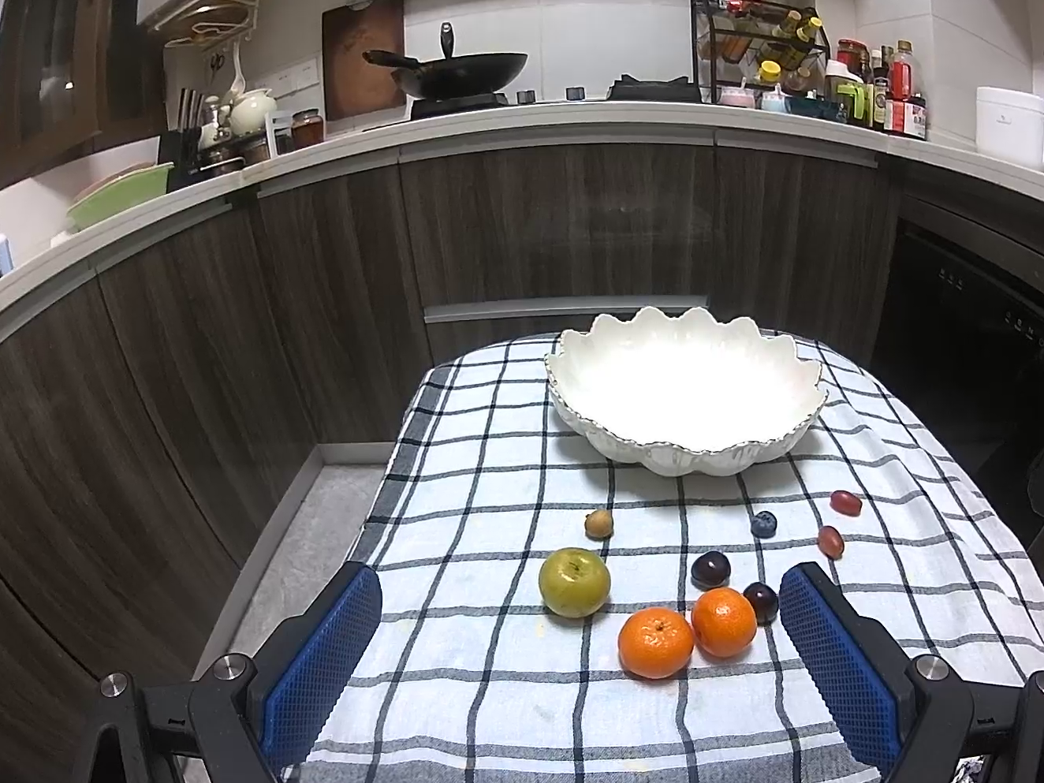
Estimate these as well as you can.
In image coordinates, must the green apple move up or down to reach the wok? Up
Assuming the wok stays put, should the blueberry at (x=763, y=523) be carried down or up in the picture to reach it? Up
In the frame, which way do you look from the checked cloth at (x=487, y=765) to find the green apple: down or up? Up
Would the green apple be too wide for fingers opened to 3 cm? Yes
